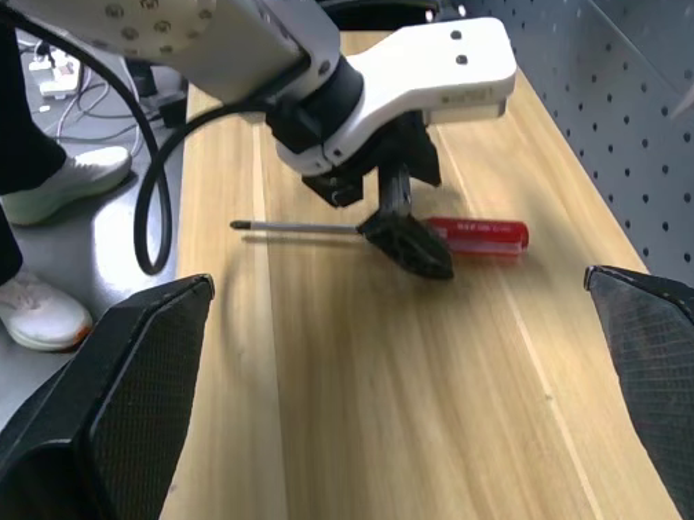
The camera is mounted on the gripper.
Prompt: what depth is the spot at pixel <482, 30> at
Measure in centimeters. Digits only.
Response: 25.0

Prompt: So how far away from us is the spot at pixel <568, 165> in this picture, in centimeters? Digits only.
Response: 38.9

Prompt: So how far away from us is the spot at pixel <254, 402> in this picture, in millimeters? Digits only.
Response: 263

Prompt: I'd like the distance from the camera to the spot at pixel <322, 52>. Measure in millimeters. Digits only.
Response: 234

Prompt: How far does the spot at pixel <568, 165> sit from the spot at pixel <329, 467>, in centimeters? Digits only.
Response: 27.3

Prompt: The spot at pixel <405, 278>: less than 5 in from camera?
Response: No.

